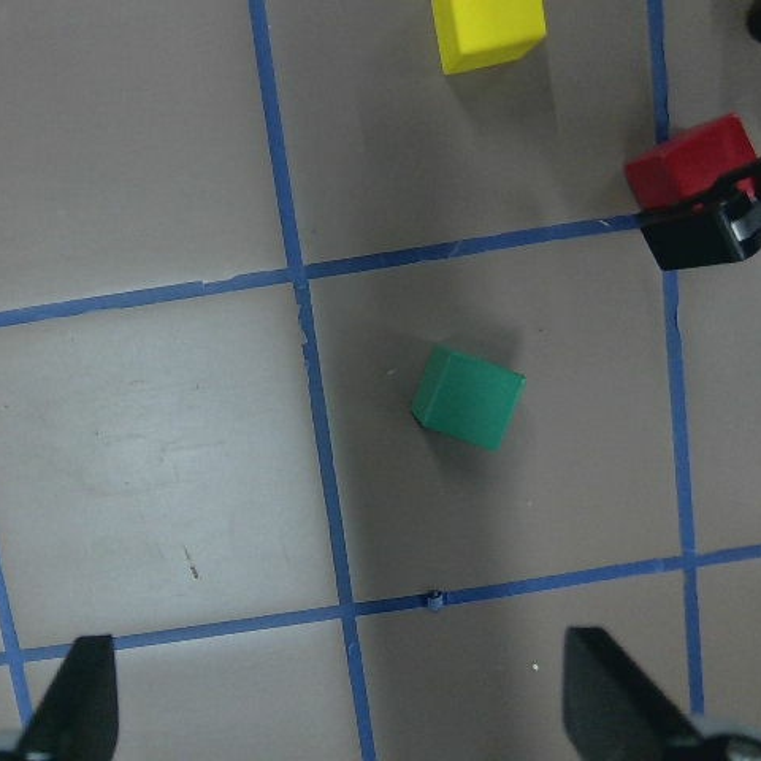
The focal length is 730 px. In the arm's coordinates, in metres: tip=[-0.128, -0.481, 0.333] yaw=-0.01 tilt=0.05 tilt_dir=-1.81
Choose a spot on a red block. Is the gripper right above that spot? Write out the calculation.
Red block: pixel (682, 165)
Where the gripper would land: (302, 389)
Error right in the image ≈ 0.217 m
Error up in the image ≈ 0.137 m
Image right, in the arm's axes = (cos(yaw), sin(yaw)) = (cos(-0.01), sin(-0.01)) = (1.000, -0.010)
Image up, in the arm's axes = (-sin(yaw), cos(yaw)) = (0.010, 1.000)
Move = error right × image right + error up × image up = 0.217 × (1.000, -0.010) + 0.137 × (0.010, 1.000) = (0.218, 0.135) m
Goal = tip + move = (-0.128, -0.481) + (0.218, 0.135) = (0.090, -0.346) m
Distance to move = √(0.218² + 0.135²) = 0.256 m
Lined up (within 0.02 m)? 0.256 ≥ 0.02, so no
